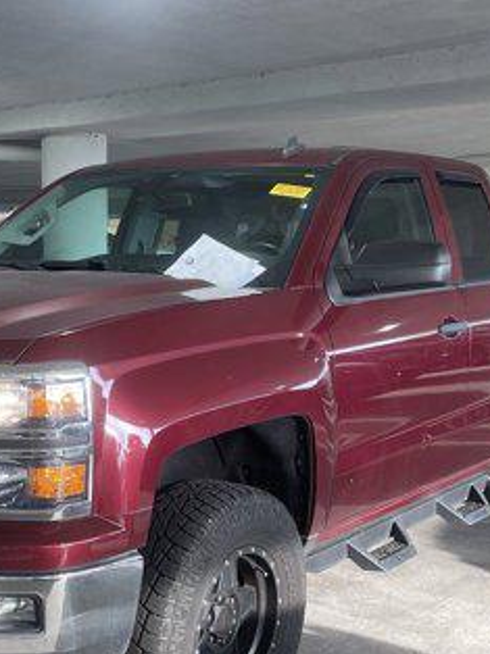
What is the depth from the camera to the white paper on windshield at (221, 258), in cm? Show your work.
Edges: (181, 254), (266, 271)
Real size across the view ≈ 29.5 cm
Apparent size = sqrt((266 - 181)^2 + (271 - 254)^2) = 87 px
Focal length ≈ 1020 px
Depth = focal length * real size / apparent size = 1020 * 29.5 / 87 = 345.9 cm
